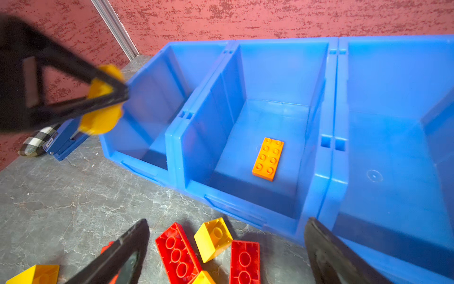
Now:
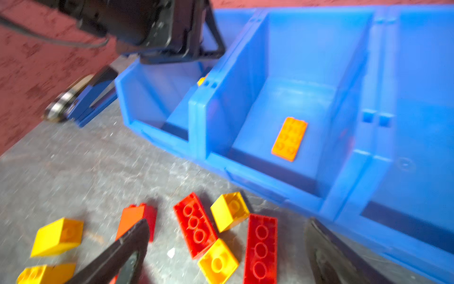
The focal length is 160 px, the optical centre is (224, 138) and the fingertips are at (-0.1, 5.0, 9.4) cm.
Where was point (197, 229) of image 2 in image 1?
[179, 262]
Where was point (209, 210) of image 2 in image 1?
[192, 239]
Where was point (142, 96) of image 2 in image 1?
[123, 126]
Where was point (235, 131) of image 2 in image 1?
[216, 156]
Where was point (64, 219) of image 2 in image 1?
[36, 265]
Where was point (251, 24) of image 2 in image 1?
[224, 56]
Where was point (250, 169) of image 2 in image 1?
[229, 195]
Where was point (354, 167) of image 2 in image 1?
[319, 189]
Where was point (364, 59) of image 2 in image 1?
[323, 85]
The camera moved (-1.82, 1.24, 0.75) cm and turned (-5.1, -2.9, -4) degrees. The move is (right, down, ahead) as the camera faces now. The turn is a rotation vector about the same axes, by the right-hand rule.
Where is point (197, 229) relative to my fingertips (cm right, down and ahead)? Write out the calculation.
Same point in image 1: (179, 262)
Lens distortion: small
With the camera's turn undone = (179, 262) rotated by (5.1, 2.9, 4) degrees = (183, 236)
Shift in x = 183 - 197 = -14 px
Pixels from centre = 183 - 224 = -41 px
Depth = (focal length * move right - pixels from centre * move ahead) / shift = (160 * (-1.82) - (-41) * 0.75) / (-14) = (-291.2 - (-30.75)) / (-14) = -260.45 / (-14) = 18.6 cm
Right of the camera ≈ -3.2 cm
Down from the camera ≈ 10.0 cm
Offset = (right, down, depth) - fingertips = (-3.2, 10.0, 18.6) - (-0.1, 5.0, 9.4) = (-3.1, 5.0, 9.2) cm
Is that point where the fingertips would close? no
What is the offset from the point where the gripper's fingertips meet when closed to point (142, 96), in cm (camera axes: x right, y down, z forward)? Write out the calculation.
Same point in image 1: (123, 126)
Lens distortion: small, but non-square pixels can throw off triangulation
Estimated depth ≈ 26.7 cm
Right of the camera ≈ -13.7 cm
Down from the camera ≈ -6.5 cm
Offset = (right, down, depth) - fingertips = (-13.7, -6.5, 26.7) - (-0.1, 5.0, 9.4) = (-13.6, -11.5, 17.3) cm
Is that point where the fingertips would close? no
